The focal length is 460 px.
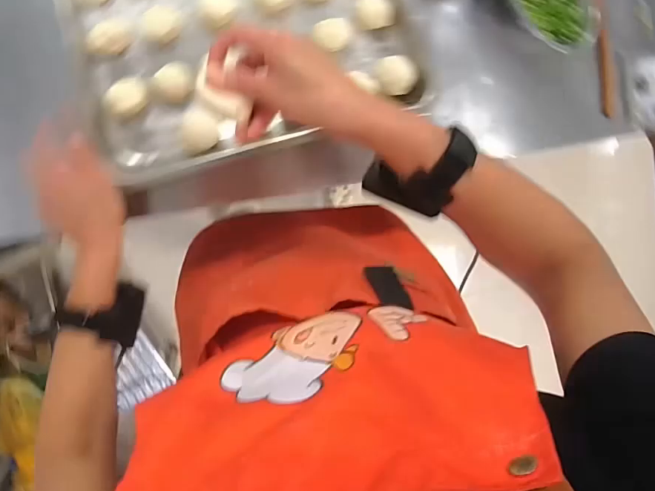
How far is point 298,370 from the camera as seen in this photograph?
1.004 ft

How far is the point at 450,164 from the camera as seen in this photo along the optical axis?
31.5cm

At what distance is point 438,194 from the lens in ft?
1.093

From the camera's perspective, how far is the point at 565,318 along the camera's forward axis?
0.283 metres

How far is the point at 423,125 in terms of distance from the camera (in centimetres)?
31.3

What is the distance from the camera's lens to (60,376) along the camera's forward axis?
32.6 cm

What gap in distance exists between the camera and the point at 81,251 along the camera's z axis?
374 millimetres

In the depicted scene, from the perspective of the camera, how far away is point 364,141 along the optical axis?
320 mm
